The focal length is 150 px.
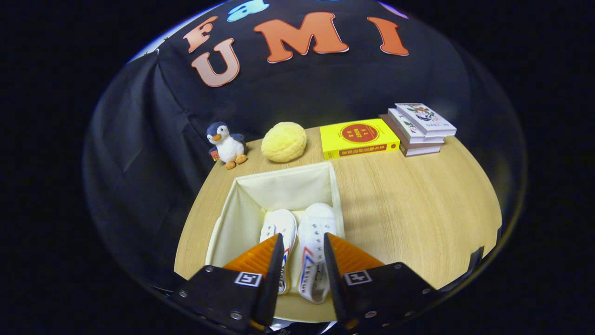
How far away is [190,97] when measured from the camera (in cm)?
68.9

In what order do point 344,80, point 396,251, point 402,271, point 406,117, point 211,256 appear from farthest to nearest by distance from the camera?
point 344,80 > point 406,117 > point 396,251 > point 211,256 > point 402,271

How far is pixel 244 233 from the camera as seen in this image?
27.6cm

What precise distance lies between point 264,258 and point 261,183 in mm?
210

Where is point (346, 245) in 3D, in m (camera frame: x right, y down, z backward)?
(0.037, 0.070, -0.112)

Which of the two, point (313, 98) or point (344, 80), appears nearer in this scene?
point (344, 80)

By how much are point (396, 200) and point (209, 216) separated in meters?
0.59

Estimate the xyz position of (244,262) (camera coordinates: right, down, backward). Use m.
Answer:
(-0.042, 0.074, -0.088)

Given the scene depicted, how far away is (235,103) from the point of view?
2.408 ft

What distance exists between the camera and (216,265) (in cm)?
17.0

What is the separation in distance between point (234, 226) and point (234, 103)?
80.1 cm

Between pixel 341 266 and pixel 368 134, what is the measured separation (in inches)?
20.08

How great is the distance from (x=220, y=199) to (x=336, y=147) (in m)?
0.47

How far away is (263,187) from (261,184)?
1.3 centimetres

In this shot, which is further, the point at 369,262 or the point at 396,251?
the point at 396,251

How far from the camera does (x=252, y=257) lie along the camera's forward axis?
0.10 metres

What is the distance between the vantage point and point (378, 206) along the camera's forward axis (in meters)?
0.33

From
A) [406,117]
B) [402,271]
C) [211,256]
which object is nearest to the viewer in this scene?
[402,271]

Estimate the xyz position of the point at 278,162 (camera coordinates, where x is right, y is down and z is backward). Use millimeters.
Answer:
(-92, -48, -571)

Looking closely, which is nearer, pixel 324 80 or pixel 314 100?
pixel 324 80

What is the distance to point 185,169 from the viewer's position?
2.865ft

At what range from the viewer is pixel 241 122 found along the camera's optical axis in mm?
840

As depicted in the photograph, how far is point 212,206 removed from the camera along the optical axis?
49.3cm
